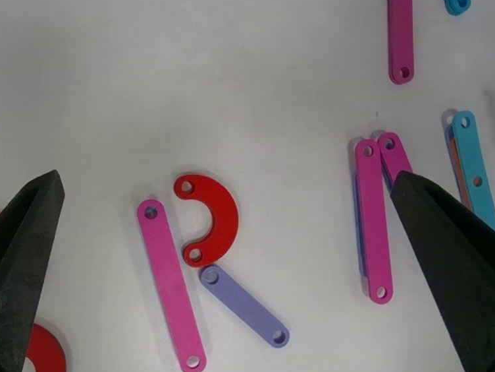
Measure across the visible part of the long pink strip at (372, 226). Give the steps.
True size ≈ 13.0 cm
Edge pixels: (365, 140), (380, 303)
Apparent size = √((380 - 365)² + (303 - 140)²) = 164 px
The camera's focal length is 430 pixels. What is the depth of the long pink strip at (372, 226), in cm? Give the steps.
Distance = focal length · true size / apparent size = 430 · 13.0 / 164 = 34.1 cm
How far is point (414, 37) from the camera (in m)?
0.353
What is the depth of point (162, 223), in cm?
30.4
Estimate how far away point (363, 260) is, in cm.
34.0
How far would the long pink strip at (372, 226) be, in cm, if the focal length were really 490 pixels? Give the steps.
Distance = focal length · true size / apparent size = 490 · 13.0 / 164 = 38.8 cm
